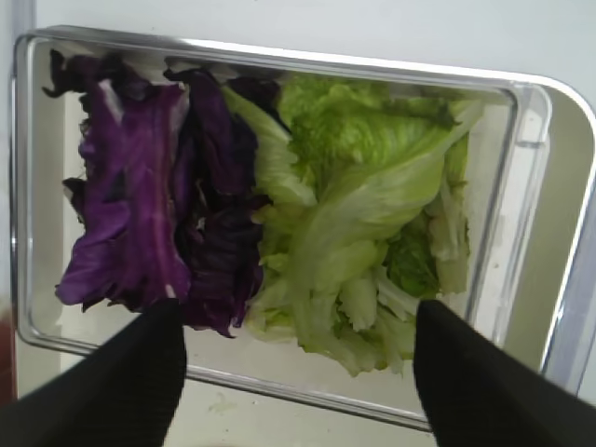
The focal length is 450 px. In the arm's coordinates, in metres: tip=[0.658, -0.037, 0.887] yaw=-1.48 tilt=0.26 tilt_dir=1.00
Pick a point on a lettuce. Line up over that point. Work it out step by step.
Lettuce: at (358, 219)
Spot straight below the gripper: (331, 259)
Offset right in the picture ~ 0.010 m
Offset up in the picture ~ 0.017 m
Picture right, in the arm's axes = (cos(yaw), sin(yaw)) = (cos(-1.48), sin(-1.48)) = (0.091, -0.996)
Picture up, in the arm's axes = (-sin(yaw), cos(yaw)) = (0.996, 0.091)
Move = offset right * picture right + offset up * picture up = 0.010 * (0.091, -0.996) + 0.017 * (0.996, 0.091) = (0.018, -0.008) m
New position = tip + move = (0.658, -0.037) + (0.018, -0.008) = (0.676, -0.045) m
Length of the move = sqrt(0.018**2 + (-0.008)**2) = 0.01970 m
Lined up to begin with (within 0.02 m)? 0.01970 < 0.02, so yes
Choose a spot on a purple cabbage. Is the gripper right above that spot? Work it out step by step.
Purple cabbage: at (150, 199)
Spot straight below the gripper: (331, 259)
Offset right in the picture ~ -0.081 m
Offset up in the picture ~ 0.019 m
Picture right, in the arm's axes = (cos(yaw), sin(yaw)) = (cos(-1.48), sin(-1.48)) = (0.091, -0.996)
Picture up, in the arm's axes = (-sin(yaw), cos(yaw)) = (0.996, 0.091)
Move = offset right * picture right + offset up * picture up = -0.081 * (0.091, -0.996) + 0.019 * (0.996, 0.091) = (0.012, 0.082) m
New position = tip + move = (0.658, -0.037) + (0.012, 0.082) = (0.670, 0.045) m
Length of the move = sqrt(0.012**2 + 0.082**2) = 0.083 m
Lined up (within 0.02 m)? 0.083 >= 0.02, so no
